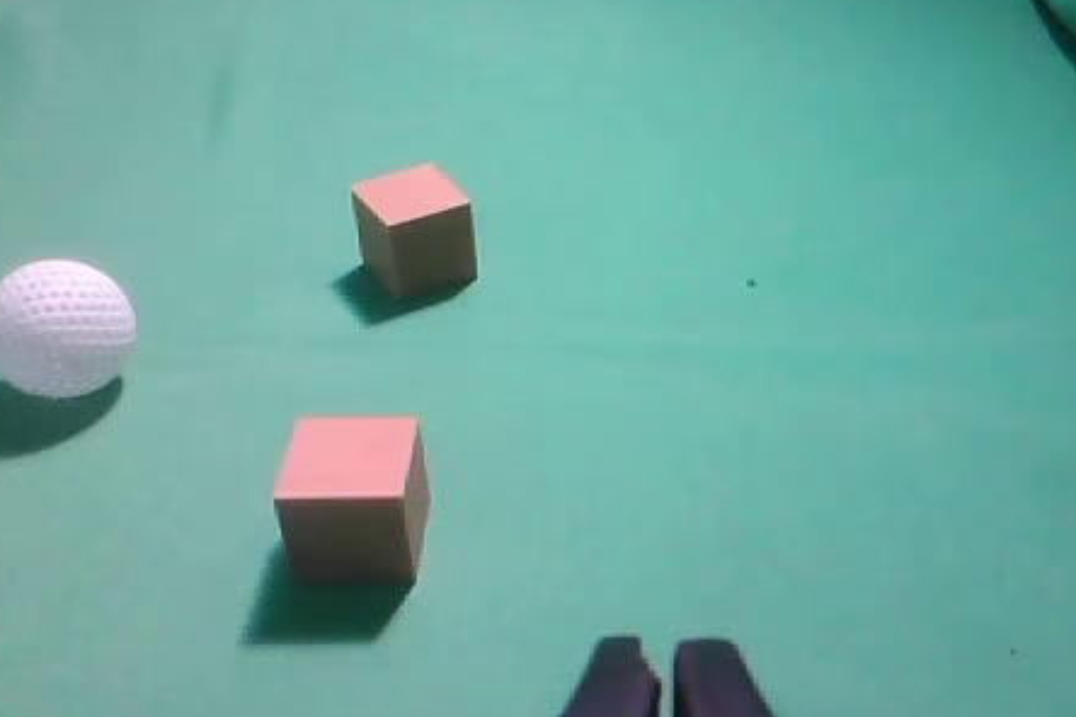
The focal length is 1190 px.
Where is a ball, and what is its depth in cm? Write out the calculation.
Location: (59, 328)
Edges: (60, 260), (60, 398)
Size in pixels = 398 − 260 = 138 px
Actual size ≈ 3.8 cm
Depth = focal length × actual size ÷ size in pixels = 1190 × 3.8 ÷ 138 = 32.8 cm
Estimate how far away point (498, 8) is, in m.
0.588
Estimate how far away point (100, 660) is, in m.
0.272
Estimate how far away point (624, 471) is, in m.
0.326
